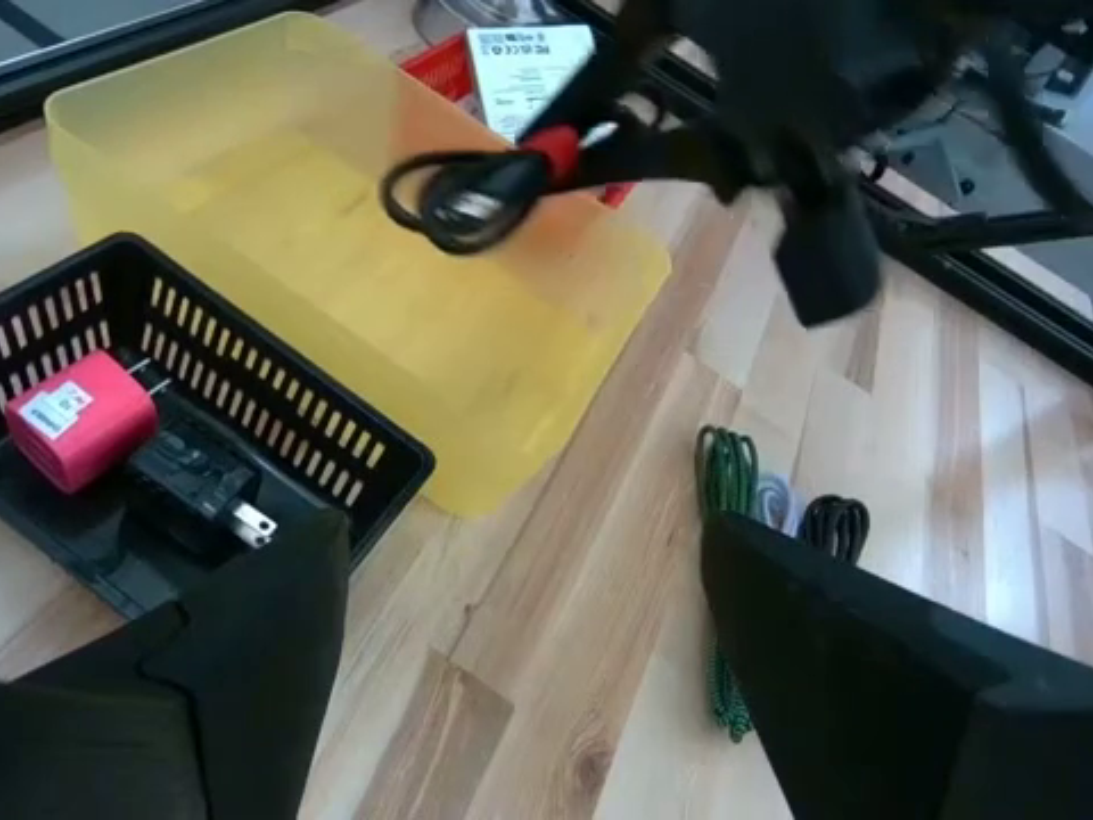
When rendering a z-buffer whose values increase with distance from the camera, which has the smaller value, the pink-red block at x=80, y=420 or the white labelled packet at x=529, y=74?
the pink-red block
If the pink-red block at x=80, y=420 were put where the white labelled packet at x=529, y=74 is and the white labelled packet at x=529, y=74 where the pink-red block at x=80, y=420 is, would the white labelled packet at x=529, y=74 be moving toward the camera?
yes
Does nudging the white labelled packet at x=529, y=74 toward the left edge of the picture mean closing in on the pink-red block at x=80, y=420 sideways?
yes
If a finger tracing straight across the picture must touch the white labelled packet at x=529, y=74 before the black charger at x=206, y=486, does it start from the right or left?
right
